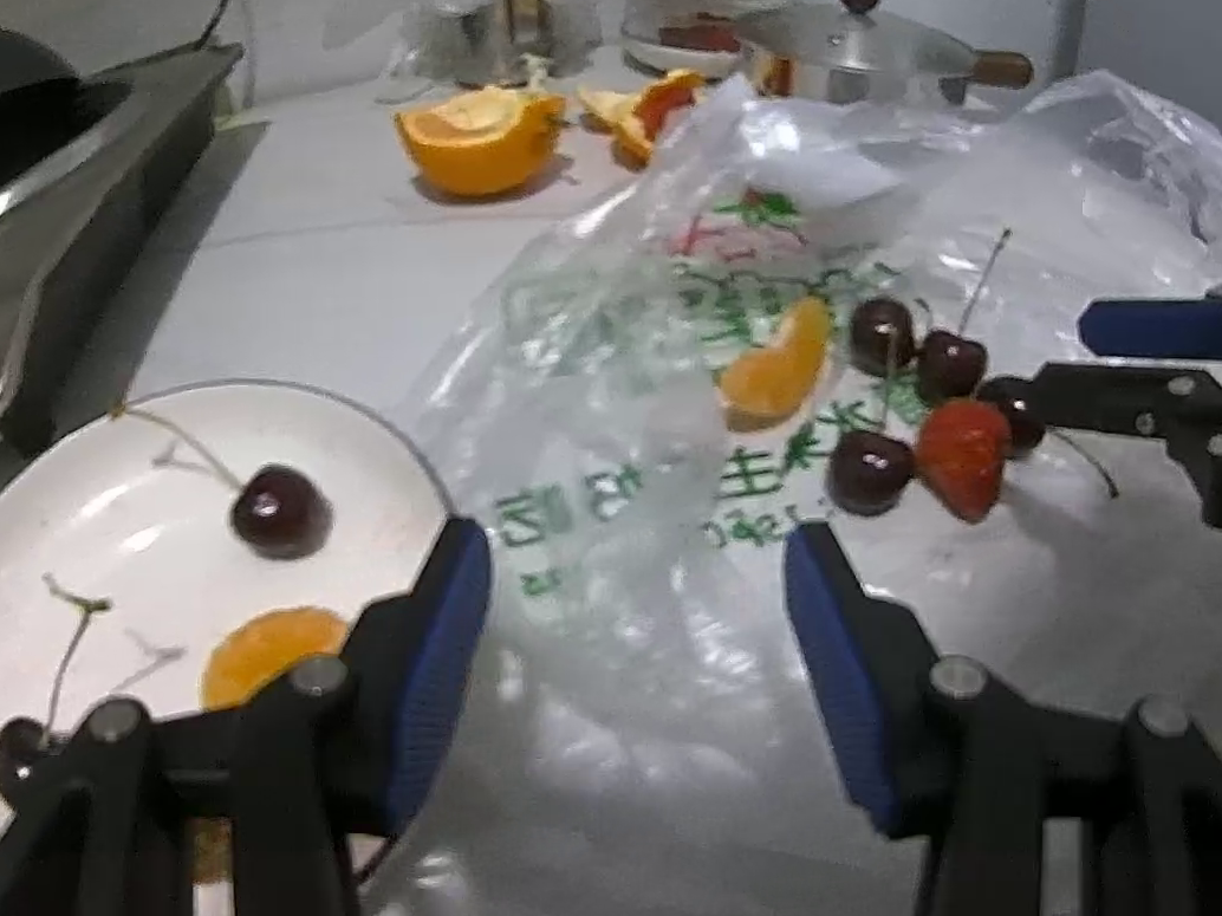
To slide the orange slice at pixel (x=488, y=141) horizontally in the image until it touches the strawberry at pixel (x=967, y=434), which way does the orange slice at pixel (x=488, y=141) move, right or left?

right

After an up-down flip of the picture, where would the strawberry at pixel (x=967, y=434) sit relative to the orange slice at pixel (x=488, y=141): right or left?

right

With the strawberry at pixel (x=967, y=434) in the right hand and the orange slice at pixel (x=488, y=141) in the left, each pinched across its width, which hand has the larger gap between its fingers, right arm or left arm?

left arm

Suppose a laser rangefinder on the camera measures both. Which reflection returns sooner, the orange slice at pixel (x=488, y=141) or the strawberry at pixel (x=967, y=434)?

the strawberry

